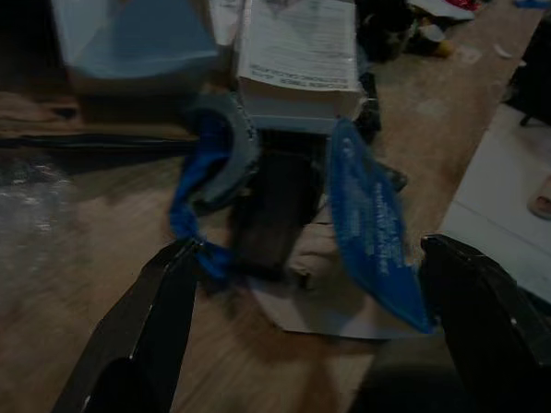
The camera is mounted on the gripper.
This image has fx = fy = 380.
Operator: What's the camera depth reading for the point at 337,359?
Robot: 14.8 cm
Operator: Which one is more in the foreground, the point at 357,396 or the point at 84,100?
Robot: the point at 357,396
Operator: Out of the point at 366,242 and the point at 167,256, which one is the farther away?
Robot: the point at 366,242
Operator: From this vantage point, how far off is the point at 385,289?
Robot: 14.3 cm
